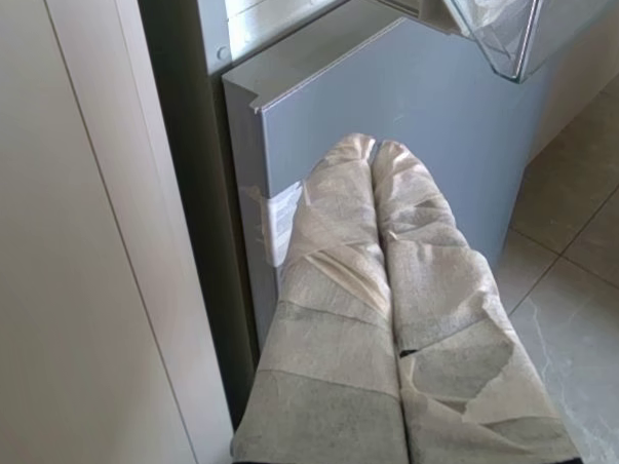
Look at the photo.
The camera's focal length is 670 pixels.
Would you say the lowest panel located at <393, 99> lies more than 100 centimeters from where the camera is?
no
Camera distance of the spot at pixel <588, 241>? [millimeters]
Roughly 1450 millimeters from the viewpoint.
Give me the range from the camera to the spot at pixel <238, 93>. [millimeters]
525 millimeters, roughly.
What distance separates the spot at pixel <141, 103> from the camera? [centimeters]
Roughly 52.1 centimeters.
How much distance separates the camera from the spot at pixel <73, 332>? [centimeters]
I'd estimate 59.0 centimeters.
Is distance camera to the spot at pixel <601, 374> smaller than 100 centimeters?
no
